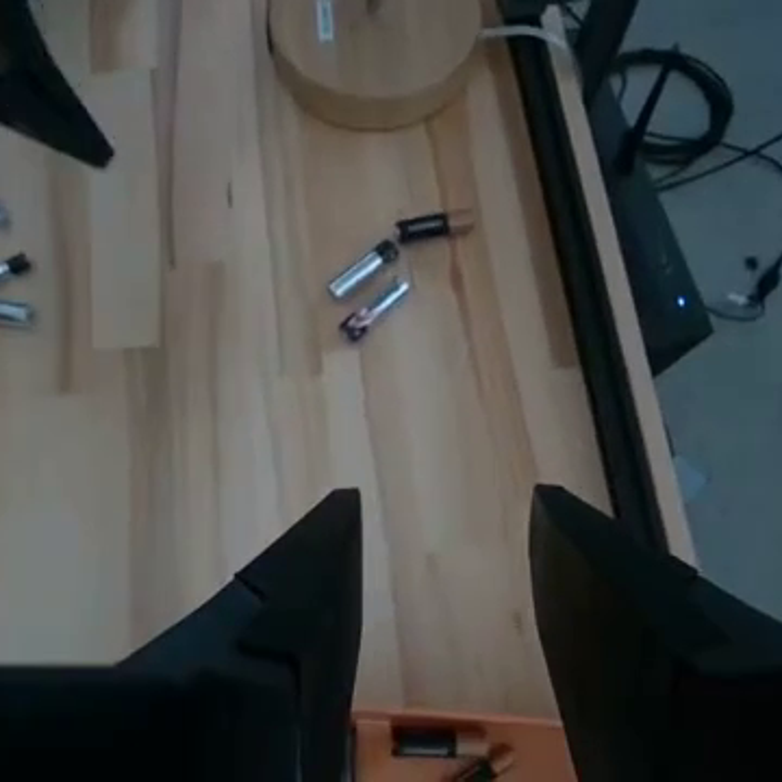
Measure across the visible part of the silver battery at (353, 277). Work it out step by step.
Actual size: about 5.1 cm
Edge pixels: (331, 294), (395, 246)
Apparent size = sqrt((395 - 331)^2 + (294 - 246)^2) = 80 px
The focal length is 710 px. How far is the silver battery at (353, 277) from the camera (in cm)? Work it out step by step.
Distance from the camera = focal length * actual size / apparent size = 710 * 5.1 / 80 = 45.3 cm
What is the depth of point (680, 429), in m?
1.254
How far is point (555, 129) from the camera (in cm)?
46.0
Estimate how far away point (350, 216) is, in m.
0.457
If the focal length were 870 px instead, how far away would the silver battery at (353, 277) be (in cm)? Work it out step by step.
Distance from the camera = focal length * actual size / apparent size = 870 * 5.1 / 80 = 55.5 cm
